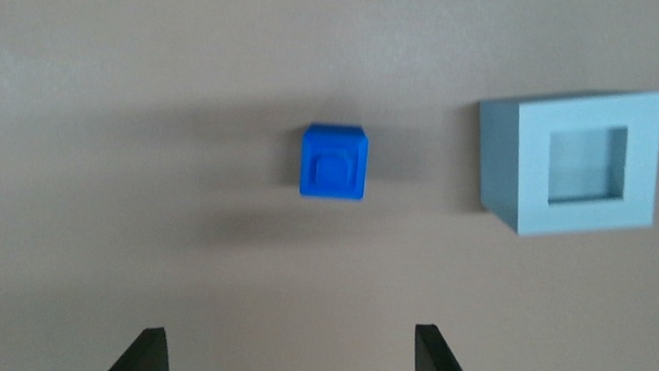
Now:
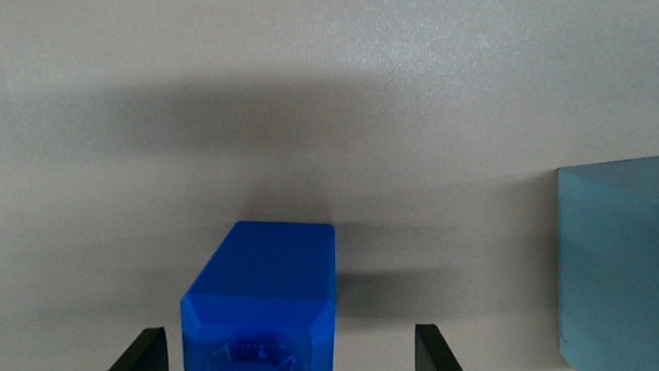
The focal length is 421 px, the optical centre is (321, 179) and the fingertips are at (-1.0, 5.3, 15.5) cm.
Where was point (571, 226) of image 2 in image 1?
[486, 128]
